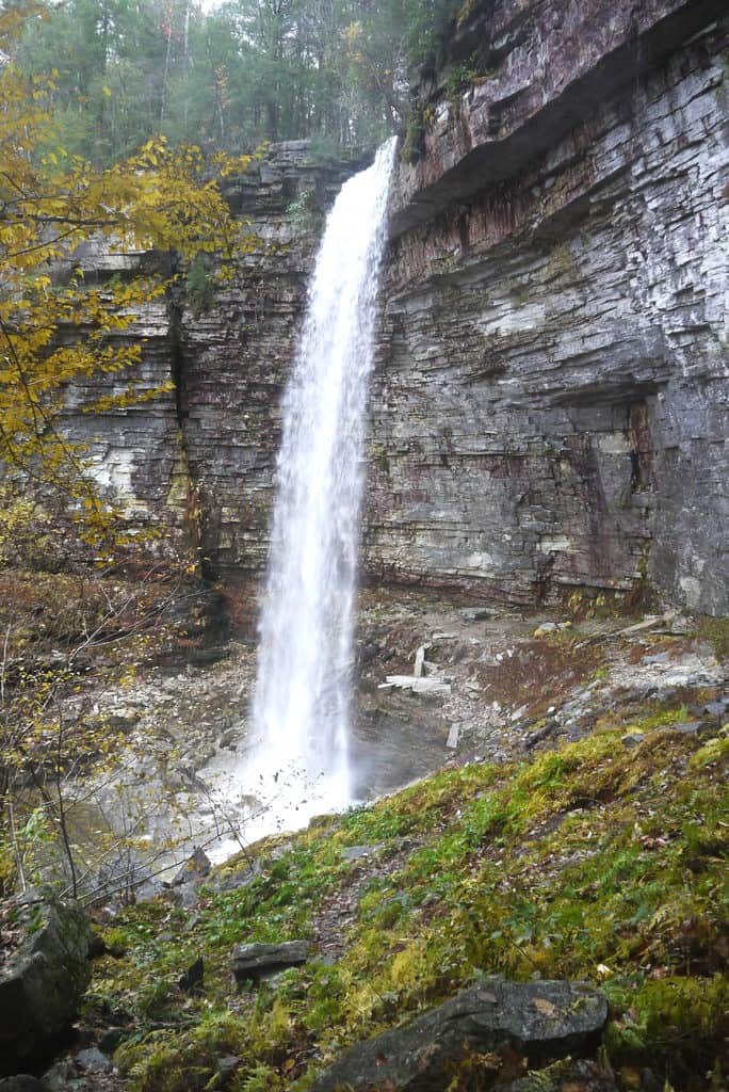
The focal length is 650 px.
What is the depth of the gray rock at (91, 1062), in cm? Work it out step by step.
Edge pixels: (75, 1060), (109, 1060)
Physical size: about 20.1 cm
Size in pixels = 109 - 75 = 34 px
Depth = focal length * physical size / size in pixels = 650 * 20.1 / 34 = 384.3 cm
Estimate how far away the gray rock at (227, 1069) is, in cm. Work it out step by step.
Edge pixels: (230, 1055), (225, 1086)
Physical size: about 17.1 cm
Size in pixels = sqrt((230 - 225)^2 + (1086 - 1055)^2) = 31 px
Depth = focal length * physical size / size in pixels = 650 * 17.1 / 31 = 358.5 cm
